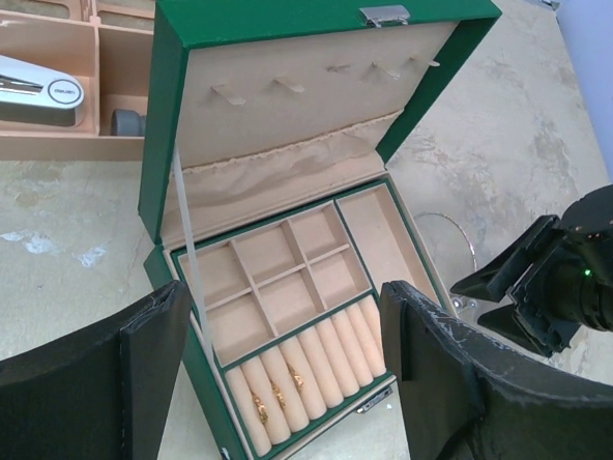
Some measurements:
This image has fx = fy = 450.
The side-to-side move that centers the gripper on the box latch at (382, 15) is 4.3 cm to the right.
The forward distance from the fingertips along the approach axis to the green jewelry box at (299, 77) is 15.8 cm.
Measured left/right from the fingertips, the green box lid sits 4.8 cm to the left.
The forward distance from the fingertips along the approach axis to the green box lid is 11.8 cm.
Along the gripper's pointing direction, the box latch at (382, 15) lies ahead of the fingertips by 14.8 cm.
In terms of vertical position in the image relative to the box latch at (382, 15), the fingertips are further down.
